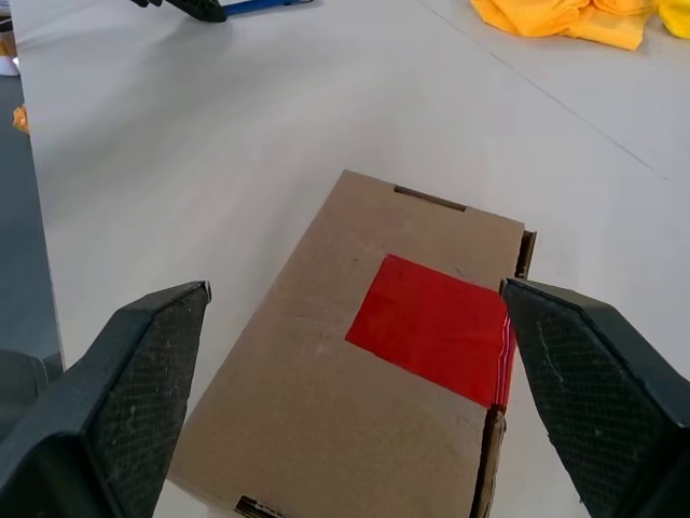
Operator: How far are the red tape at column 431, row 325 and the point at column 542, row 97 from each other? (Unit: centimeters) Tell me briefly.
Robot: ~29.6 cm
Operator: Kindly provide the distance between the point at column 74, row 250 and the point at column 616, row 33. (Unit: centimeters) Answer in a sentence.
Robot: I get 49.2 cm.
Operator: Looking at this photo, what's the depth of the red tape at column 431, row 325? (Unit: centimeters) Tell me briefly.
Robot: Roughly 14.1 cm.
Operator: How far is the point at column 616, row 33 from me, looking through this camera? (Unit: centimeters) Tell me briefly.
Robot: 39.8 cm, roughly.
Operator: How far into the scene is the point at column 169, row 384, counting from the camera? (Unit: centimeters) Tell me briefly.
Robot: 7.7 cm or so.
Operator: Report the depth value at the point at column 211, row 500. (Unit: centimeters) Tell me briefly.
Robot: About 10.9 cm from the camera.
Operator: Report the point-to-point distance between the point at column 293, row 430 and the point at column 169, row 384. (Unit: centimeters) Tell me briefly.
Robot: Just about 5.3 cm.
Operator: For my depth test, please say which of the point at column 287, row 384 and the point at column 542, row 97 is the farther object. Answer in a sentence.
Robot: My answer is the point at column 542, row 97.
